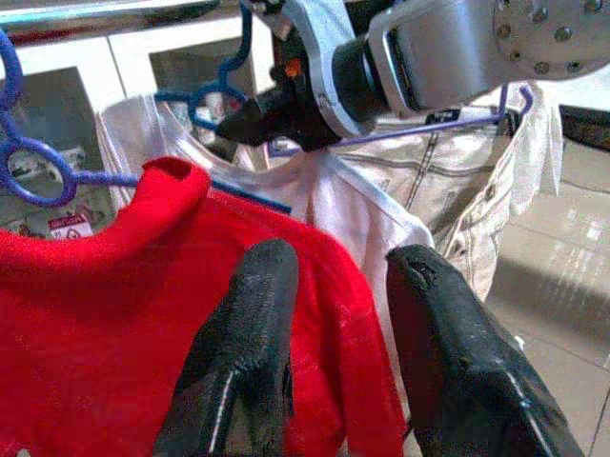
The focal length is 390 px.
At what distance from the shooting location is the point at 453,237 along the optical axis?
1.672 feet

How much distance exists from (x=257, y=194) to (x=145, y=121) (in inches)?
4.25

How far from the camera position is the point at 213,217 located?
21.9cm

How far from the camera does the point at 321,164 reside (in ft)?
0.869

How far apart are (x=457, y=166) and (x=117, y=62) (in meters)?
0.575

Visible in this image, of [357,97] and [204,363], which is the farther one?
[357,97]

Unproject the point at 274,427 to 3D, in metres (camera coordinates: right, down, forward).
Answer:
(-0.006, 0.034, 0.066)

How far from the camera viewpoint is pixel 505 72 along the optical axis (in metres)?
0.169

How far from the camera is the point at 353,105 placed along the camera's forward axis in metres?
0.208

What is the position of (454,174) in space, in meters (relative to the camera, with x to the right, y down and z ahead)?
(0.187, -0.069, 0.500)

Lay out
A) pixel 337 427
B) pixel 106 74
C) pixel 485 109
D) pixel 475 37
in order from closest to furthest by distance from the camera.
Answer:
pixel 475 37, pixel 337 427, pixel 485 109, pixel 106 74

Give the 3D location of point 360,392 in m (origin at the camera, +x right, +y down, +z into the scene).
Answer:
(0.034, 0.107, 0.253)

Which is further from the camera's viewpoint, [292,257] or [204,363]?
[292,257]

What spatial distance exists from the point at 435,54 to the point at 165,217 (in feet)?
0.481

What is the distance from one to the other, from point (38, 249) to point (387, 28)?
0.186 metres

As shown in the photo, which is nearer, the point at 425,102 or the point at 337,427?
the point at 425,102

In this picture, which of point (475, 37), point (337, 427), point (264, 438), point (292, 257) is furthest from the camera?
point (337, 427)

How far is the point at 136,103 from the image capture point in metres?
0.305

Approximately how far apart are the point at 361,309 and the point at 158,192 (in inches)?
5.45

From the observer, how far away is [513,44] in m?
0.160

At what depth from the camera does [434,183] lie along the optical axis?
0.515m

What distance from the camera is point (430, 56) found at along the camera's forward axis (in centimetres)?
17.6

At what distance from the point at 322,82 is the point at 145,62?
61.4cm
